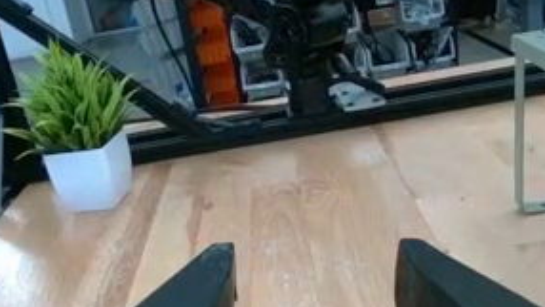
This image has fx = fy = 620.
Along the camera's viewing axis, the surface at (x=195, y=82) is 2.642 metres out.
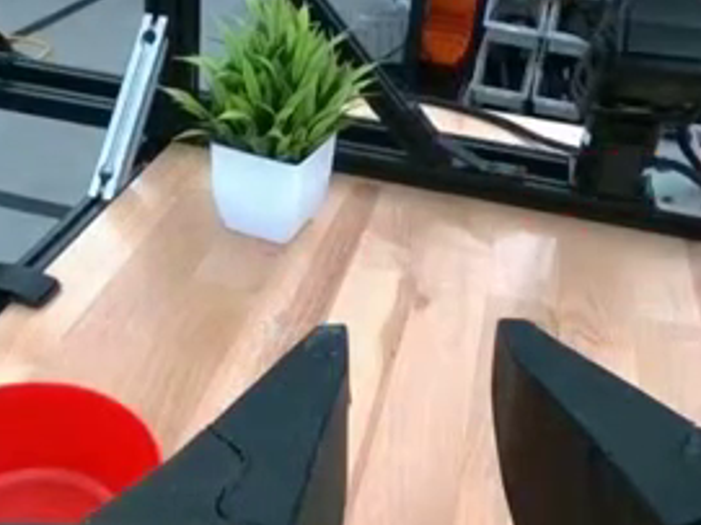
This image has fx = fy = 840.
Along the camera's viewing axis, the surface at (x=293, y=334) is 0.500 metres out.
